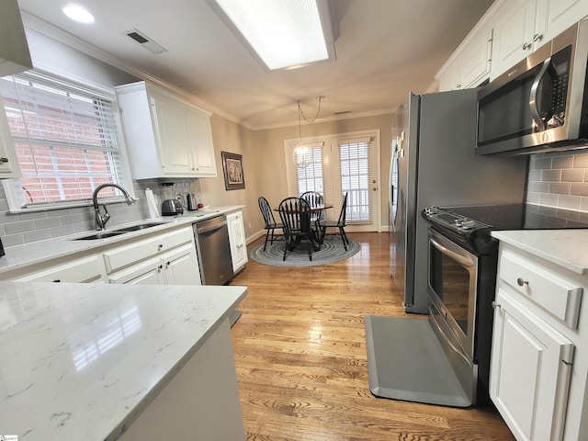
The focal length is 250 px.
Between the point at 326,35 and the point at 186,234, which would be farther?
the point at 186,234

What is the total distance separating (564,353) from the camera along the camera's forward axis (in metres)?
0.75

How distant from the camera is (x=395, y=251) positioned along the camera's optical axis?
251cm

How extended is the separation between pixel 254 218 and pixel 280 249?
4.04 feet

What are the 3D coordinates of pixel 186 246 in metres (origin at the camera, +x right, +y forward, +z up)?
(-1.00, 2.31, -0.24)

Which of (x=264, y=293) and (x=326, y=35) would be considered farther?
(x=264, y=293)

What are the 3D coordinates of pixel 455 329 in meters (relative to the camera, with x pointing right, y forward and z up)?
(0.89, 1.37, -0.60)

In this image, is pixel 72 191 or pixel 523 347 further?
pixel 72 191

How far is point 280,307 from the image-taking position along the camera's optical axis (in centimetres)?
236

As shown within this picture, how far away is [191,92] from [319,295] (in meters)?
2.97

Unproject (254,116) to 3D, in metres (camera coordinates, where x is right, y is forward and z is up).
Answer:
(-0.71, 4.53, 1.91)

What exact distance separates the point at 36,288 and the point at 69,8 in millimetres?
1910

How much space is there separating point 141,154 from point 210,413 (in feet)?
8.03

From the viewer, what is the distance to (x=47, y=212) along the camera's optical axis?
1.74 metres

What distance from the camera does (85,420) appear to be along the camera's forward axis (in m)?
0.33

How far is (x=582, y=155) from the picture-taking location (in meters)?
1.35

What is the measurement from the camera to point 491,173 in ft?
5.70

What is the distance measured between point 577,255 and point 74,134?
302cm

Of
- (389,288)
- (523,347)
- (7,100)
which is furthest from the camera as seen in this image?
(389,288)

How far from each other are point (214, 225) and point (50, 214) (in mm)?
1279

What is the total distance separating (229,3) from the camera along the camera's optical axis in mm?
1510

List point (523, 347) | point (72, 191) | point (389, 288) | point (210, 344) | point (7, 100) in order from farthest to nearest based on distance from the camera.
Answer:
1. point (389, 288)
2. point (72, 191)
3. point (7, 100)
4. point (523, 347)
5. point (210, 344)

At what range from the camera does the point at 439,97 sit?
1.75m
